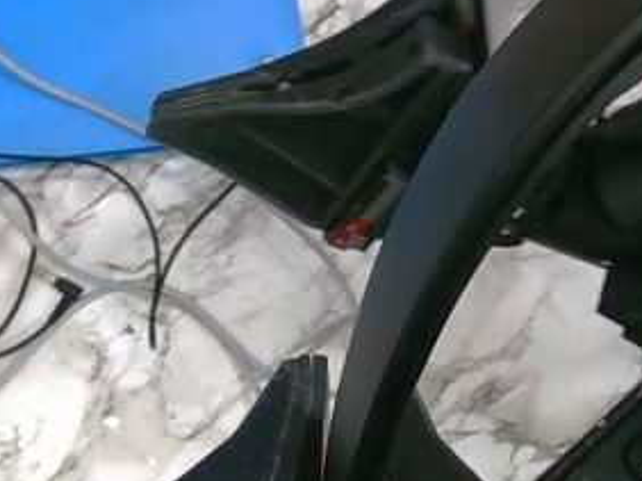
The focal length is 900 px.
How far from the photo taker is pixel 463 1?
0.33 metres

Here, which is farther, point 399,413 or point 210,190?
point 210,190

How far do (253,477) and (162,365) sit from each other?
0.39 m

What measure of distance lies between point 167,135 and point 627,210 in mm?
182

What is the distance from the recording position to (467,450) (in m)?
0.53

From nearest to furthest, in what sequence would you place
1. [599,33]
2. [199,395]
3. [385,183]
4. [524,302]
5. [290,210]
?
[599,33] < [385,183] < [290,210] < [199,395] < [524,302]

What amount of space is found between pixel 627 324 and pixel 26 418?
0.939 feet

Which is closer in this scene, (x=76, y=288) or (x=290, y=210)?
(x=290, y=210)

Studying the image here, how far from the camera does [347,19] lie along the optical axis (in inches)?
21.36

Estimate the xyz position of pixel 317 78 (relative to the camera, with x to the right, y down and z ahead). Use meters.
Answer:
(-0.001, -0.061, 0.341)

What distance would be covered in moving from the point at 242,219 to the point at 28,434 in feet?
0.51

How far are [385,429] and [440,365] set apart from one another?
17.59 inches

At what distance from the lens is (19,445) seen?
0.43 m

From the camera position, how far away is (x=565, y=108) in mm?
78

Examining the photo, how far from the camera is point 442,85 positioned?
0.31 meters

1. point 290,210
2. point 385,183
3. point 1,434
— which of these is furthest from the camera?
point 1,434

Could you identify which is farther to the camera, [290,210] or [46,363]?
[46,363]

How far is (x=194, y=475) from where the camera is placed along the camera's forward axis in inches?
3.68

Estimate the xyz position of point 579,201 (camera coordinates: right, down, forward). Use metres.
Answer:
(0.105, -0.016, 0.358)

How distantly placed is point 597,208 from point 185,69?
9.25 inches

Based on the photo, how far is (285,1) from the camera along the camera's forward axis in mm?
506

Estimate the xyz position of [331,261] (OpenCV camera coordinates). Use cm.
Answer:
(0.6, 1.2, 49.5)

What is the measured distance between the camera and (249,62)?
49.4 centimetres
